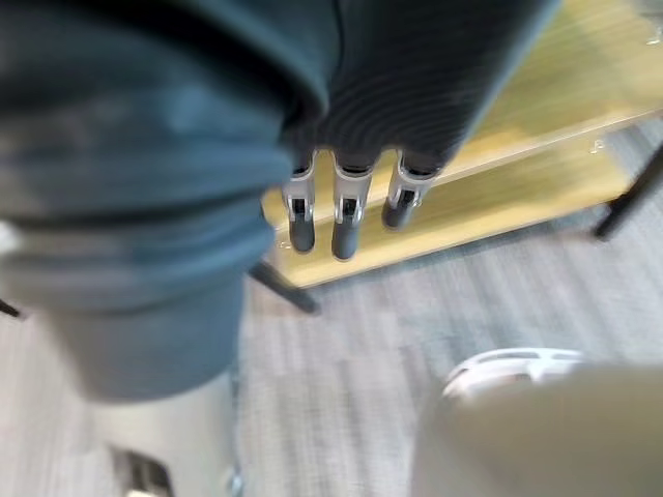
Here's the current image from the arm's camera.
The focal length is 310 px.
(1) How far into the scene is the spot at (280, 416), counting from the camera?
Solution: roughly 60.0 cm
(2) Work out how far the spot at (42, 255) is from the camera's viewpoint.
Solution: roughly 4.5 cm
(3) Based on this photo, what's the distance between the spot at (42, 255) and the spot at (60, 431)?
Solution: roughly 104.1 cm
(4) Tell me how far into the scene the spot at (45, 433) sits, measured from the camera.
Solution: roughly 78.4 cm
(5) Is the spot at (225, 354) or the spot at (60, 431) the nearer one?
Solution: the spot at (225, 354)
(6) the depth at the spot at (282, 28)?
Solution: roughly 3.8 cm
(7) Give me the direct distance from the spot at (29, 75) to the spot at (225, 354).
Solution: roughly 5.0 cm
